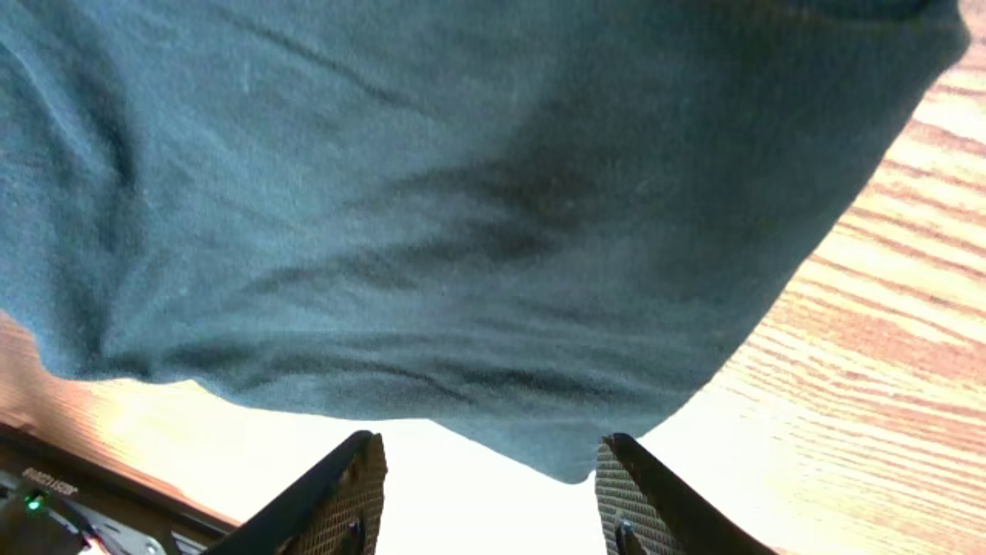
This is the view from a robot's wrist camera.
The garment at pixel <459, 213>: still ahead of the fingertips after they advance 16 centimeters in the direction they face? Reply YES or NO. NO
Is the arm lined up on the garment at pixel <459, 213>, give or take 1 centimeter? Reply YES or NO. NO
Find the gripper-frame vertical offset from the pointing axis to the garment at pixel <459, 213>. up by 2.5 centimeters
